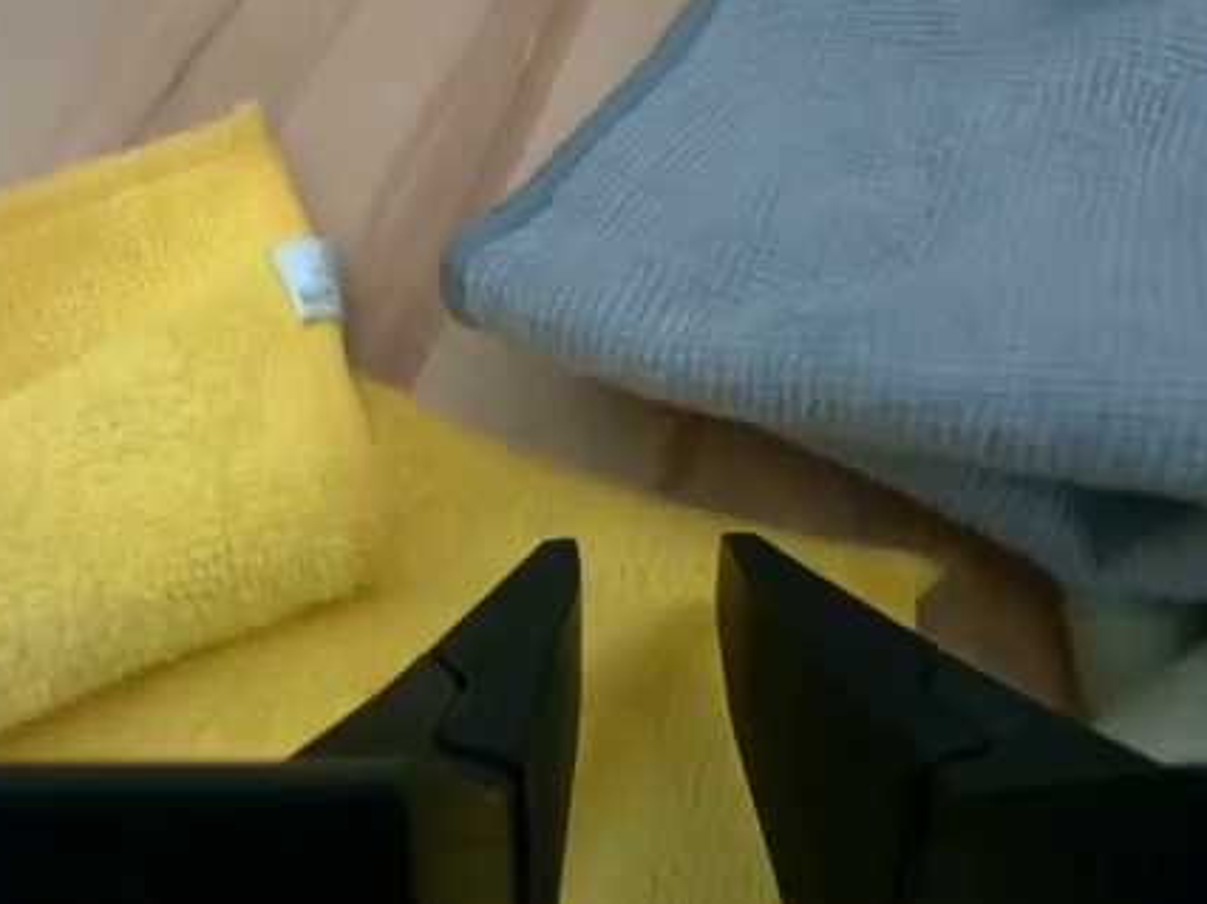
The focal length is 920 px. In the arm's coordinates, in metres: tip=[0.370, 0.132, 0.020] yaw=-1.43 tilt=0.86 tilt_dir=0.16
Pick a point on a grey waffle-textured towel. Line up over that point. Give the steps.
Grey waffle-textured towel: at (995, 216)
Spot straight below the gripper: (639, 603)
Offset right in the image ≈ 0.048 m
Offset up in the image ≈ 0.046 m
Image right, in the arm's axes = (cos(yaw), sin(yaw)) = (cos(-1.43), sin(-1.43)) = (0.140, -0.990)
Image up, in the arm's axes = (-sin(yaw), cos(yaw)) = (0.990, 0.140)
Move = offset right × image right + offset up × image up = 0.048 × (0.140, -0.990) + 0.046 × (0.990, 0.140) = (0.052, -0.041) m
Goal = tip + move = (0.370, 0.132) + (0.052, -0.041) = (0.422, 0.091) m
Length of the move = √(0.052² + (-0.041)²) = 0.066 m
Already lined up (within 0.02 m)? 0.066 ≥ 0.02, so no
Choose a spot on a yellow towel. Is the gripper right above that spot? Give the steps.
Yellow towel: at (26, 466)
Spot straight below the gripper: (639, 603)
Offset right in the image ≈ -0.080 m
Offset up in the image ≈ 0.014 m
Image right, in the arm's axes = (cos(yaw), sin(yaw)) = (cos(-1.43), sin(-1.43)) = (0.140, -0.990)
Image up, in the arm's axes = (-sin(yaw), cos(yaw)) = (0.990, 0.140)
Move = offset right × image right + offset up × image up = -0.080 × (0.140, -0.990) + 0.014 × (0.990, 0.140) = (0.003, 0.081) m
Goal = tip + move = (0.370, 0.132) + (0.003, 0.081) = (0.373, 0.213) m
Length of the move = √(0.003² + 0.081²) = 0.081 m
Lined up (within 0.02 m)? 0.081 ≥ 0.02, so no
